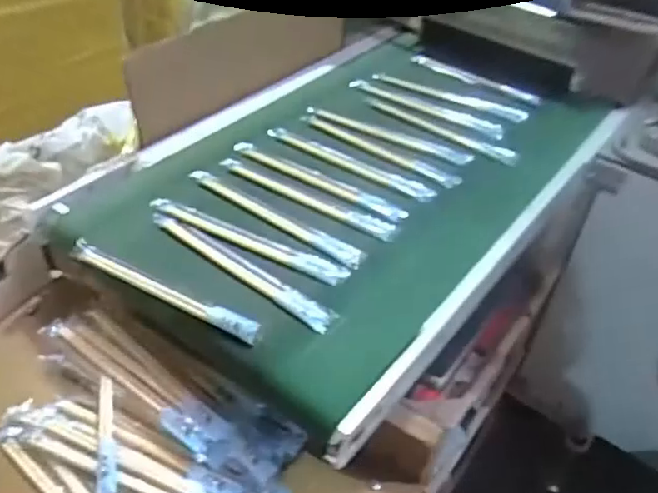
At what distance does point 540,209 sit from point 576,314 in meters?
0.35

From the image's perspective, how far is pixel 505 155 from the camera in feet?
2.55

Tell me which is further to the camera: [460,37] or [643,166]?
[460,37]

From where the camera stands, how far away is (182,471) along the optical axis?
0.55 meters

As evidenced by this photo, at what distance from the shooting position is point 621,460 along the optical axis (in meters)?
1.08

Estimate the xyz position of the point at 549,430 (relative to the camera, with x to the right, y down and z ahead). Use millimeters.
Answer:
(418, 349, 1165)

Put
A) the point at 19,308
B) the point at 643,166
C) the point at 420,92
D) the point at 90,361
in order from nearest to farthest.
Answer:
the point at 90,361
the point at 19,308
the point at 643,166
the point at 420,92

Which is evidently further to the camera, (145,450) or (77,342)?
(77,342)

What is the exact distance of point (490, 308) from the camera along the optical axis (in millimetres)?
717

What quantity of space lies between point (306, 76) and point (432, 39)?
25.1cm

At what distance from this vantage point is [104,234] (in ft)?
2.06

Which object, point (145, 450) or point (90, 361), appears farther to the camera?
point (90, 361)

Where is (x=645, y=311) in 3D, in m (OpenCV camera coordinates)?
(0.456, 0.093, 0.886)

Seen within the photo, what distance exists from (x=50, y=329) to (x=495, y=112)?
2.047 ft

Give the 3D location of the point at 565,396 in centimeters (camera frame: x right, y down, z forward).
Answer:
(40.8, 26.0, 105.9)

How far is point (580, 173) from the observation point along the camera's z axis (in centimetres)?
78.5

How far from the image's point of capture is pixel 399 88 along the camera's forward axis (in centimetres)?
89.4

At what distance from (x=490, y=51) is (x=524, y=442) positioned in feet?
2.39

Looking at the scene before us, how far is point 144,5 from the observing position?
5.250ft

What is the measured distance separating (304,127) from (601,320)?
551 mm

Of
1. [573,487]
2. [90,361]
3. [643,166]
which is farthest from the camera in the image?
[573,487]

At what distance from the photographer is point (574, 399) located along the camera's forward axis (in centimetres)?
105.4

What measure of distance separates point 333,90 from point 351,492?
0.55m
